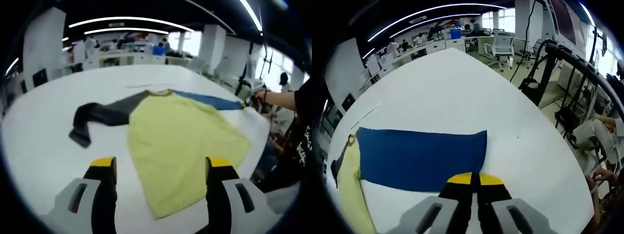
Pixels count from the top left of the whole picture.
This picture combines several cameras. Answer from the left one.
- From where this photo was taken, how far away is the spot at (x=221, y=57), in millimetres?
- 3433 mm
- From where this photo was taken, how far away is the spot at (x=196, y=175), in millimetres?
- 177 mm
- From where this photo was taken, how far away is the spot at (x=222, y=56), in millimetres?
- 3656 mm
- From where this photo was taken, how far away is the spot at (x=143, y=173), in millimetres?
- 175 mm
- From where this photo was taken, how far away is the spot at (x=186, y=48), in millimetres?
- 4768 mm
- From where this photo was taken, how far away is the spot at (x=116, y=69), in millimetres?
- 793 mm
